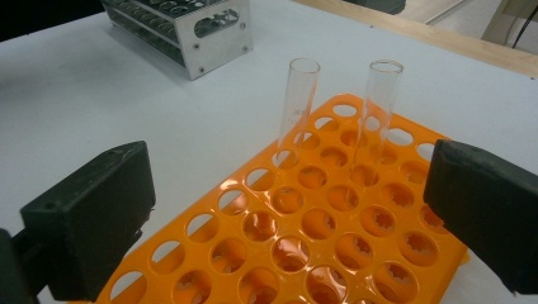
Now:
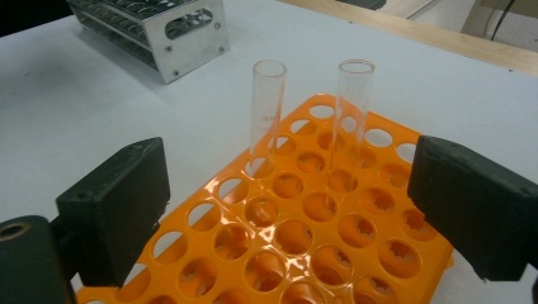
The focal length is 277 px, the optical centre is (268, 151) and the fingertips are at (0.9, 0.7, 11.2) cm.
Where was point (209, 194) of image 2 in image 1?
[237, 182]
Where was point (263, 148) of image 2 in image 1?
[290, 142]
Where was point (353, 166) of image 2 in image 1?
[375, 162]
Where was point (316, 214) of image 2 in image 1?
[338, 206]
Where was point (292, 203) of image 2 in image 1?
[316, 193]
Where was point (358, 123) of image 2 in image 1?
[382, 122]
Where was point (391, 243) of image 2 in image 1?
[408, 237]
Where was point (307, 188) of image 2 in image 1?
[331, 180]
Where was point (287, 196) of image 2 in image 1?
[311, 187]
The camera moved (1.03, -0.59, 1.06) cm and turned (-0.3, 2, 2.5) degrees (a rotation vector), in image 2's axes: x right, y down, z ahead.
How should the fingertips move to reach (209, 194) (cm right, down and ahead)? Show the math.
In image 1: (237, 182)
Lens distortion: small
With the camera's turn undone = (237, 182) rotated by (0.3, -2, -2.5) degrees = (229, 182)
Disparity in x = 229 − 209 = 20 px
Pixels from centre = 229 − 268 = -39 px
Depth = (focal length × move right − pixels from centre × move ahead) ÷ disparity = (277 × 1.03 − (-39) × 1.06) ÷ 20 = (285.31 − (-41.34)) ÷ 20 = 326.65 ÷ 20 = 16.3 cm
Right of the camera = (x − centre x) × depth ÷ focal length = (209 − 268) × 16.3 ÷ 277 = -3.5 cm
Down from the camera = (y − centre y) × depth ÷ focal length = (194 − 151) × 16.3 ÷ 277 = 2.5 cm
Offset = (right, down, depth) − fingertips = (-3.5, 2.5, 16.3) − (0.9, 0.7, 11.2) = (-4.4, 1.8, 5.1) cm
Between the fingers? no
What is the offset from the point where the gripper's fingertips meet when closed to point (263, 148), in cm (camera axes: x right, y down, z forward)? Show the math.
In image 1: (290, 142)
Lens distortion: small
With the camera's turn undone = (290, 142) rotated by (0.3, -2, -2.5) degrees = (280, 140)
Disparity in x = 280 − 263 = 17 px
Pixels from centre = 280 − 268 = 12 px
Depth = (focal length × move right − pixels from centre × move ahead) ÷ disparity = (277 × 1.03 − 12 × 1.06) ÷ 17 = (285.31 − 12.72) ÷ 17 = 272.59 ÷ 17 = 16.0 cm
Right of the camera = (x − centre x) × depth ÷ focal length = (263 − 268) × 16.0 ÷ 277 = -0.3 cm
Down from the camera = (y − centre y) × depth ÷ focal length = (148 − 151) × 16.0 ÷ 277 = -0.2 cm
Offset = (right, down, depth) − fingertips = (-0.3, -0.2, 16.0) − (0.9, 0.7, 11.2) = (-1.2, -0.9, 4.8) cm
Between the fingers? no
